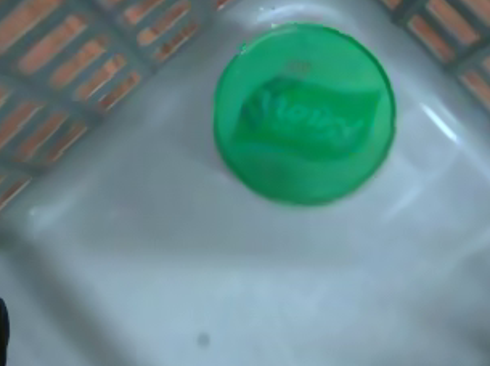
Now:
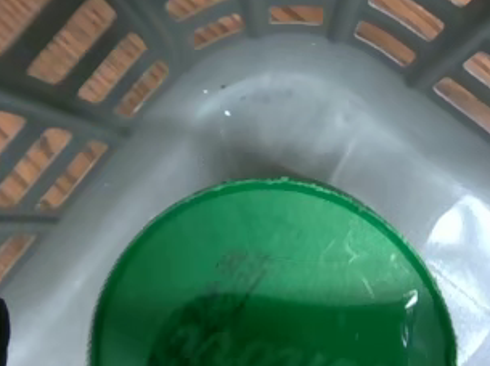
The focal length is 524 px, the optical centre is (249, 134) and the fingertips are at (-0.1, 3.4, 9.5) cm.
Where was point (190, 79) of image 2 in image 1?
out of view
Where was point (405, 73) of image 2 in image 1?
[392, 13]
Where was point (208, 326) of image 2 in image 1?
[275, 93]
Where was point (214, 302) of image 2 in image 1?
[280, 82]
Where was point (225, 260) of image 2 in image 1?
[288, 63]
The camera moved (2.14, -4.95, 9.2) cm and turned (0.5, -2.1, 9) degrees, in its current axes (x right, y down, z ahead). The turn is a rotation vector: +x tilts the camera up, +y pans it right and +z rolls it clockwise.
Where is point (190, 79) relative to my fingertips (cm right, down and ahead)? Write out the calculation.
In image 1: out of view, so can't triangulate
Estimated depth ≈ 17.6 cm
Right of the camera = (x − centre x) × depth ÷ focal length = (190 − 249) × 17.6 ÷ 524 = -2.0 cm
Down from the camera = (y − centre y) × depth ÷ focal length = (79 − 134) × 17.6 ÷ 524 = -1.8 cm
Offset = (right, down, depth) − fingertips = (-2.0, -1.8, 17.6) − (-0.1, 3.4, 9.5) = (-1.9, -5.2, 8.1) cm
Would closing now pinch that exact spot? no
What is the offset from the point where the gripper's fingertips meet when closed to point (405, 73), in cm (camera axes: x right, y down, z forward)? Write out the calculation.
In image 1: (392, 13)
Lens distortion: small
Without the rotation = (392, 13) rotated by (-0.5, 2.1, -9) degrees = (392, -6)
Shift in y = -6 − 73 = -79 px
Pixels from centre = -6 − 134 = -140 px
Depth = (focal length × move down − pixels from centre × move ahead) ÷ shift = (524 × (-4.95) − (-140) × 9.2) ÷ (-79) = (-2593.8 − (-1288)) ÷ (-79) = -1305.8 ÷ (-79) = 16.5 cm
Right of the camera = (x − centre x) × depth ÷ focal length = (405 − 249) × 16.5 ÷ 524 = 4.9 cm
Down from the camera = (y − centre y) × depth ÷ focal length = (73 − 134) × 16.5 ÷ 524 = -1.9 cm
Offset = (right, down, depth) − fingertips = (4.9, -1.9, 16.5) − (-0.1, 3.4, 9.5) = (5.0, -5.3, 7.0) cm
Would closing now pinch that exact spot? no
